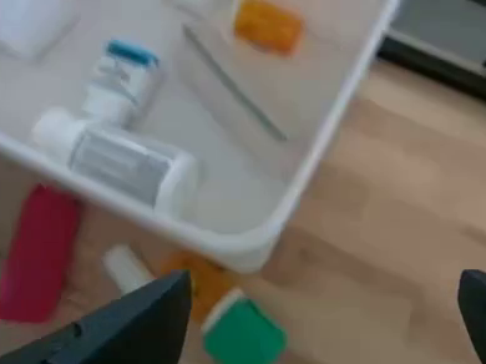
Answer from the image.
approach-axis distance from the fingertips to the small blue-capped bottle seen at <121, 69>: 31 cm
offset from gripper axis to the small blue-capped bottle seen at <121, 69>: 18 cm to the left and 6 cm up
